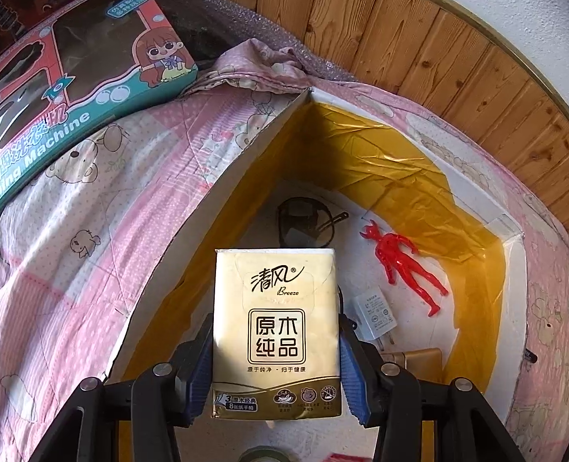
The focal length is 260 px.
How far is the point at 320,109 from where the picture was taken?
18.3 centimetres

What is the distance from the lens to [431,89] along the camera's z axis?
1.143 feet

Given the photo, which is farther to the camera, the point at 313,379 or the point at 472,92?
the point at 472,92

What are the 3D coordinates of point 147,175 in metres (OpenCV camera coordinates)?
(-0.150, -0.064, 0.256)

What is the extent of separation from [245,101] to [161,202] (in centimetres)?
18.4

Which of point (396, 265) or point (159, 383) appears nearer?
point (159, 383)

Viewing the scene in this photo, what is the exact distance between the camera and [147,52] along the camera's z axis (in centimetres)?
22.8

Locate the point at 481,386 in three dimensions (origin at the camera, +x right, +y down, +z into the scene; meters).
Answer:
(0.152, 0.113, 0.127)

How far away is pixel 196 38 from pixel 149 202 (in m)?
0.314

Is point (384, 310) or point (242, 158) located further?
point (384, 310)

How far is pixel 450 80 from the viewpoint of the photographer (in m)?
0.314

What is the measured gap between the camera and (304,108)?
0.583ft

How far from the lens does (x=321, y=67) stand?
0.382 metres

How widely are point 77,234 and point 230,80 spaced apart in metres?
0.249

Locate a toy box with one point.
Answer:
[44,93]

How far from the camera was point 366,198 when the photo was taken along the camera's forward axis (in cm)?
24.1

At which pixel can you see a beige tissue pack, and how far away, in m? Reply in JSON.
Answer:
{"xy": [274, 329], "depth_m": 0.096}

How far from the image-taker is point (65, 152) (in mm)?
202

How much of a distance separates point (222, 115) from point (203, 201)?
0.237 m
